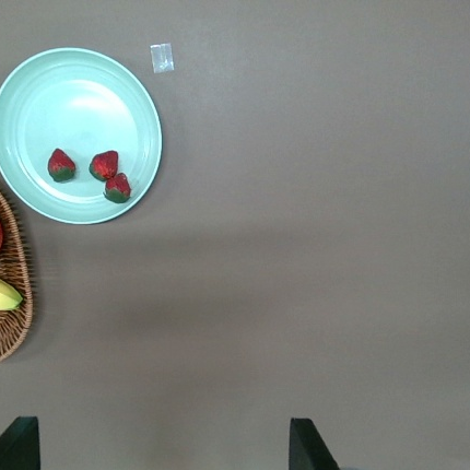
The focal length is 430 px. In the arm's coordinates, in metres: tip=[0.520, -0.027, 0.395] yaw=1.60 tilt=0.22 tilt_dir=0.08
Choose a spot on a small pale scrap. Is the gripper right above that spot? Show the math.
Small pale scrap: at (162, 58)
Spot straight below the gripper: (180, 221)
Error right in the picture: about -0.015 m
Error up in the picture: about 0.192 m
Picture right, in the arm's axes = (cos(yaw), sin(yaw)) = (cos(1.60), sin(1.60)) = (-0.029, 1.000)
Picture up, in the arm's axes = (-sin(yaw), cos(yaw)) = (-1.000, -0.029)
Move = error right * picture right + error up * picture up = -0.015 * (-0.029, 1.000) + 0.192 * (-1.000, -0.029) = (-0.192, -0.021) m
Target = tip + move = (0.520, -0.027) + (-0.192, -0.021) = (0.328, -0.048) m
Distance to move = sqrt((-0.192)^2 + (-0.021)^2) = 0.193 m
Lined up (within 0.02 m)? 0.193 >= 0.02, so no
